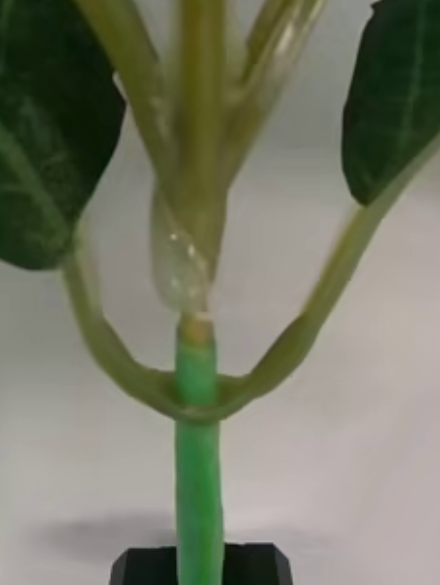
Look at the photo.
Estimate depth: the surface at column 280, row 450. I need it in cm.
About 11 cm
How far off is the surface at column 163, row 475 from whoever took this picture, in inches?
About 4 in
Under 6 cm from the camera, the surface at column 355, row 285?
No
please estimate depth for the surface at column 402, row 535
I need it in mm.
About 120 mm
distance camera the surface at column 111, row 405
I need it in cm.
About 11 cm
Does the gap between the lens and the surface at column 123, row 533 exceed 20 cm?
No
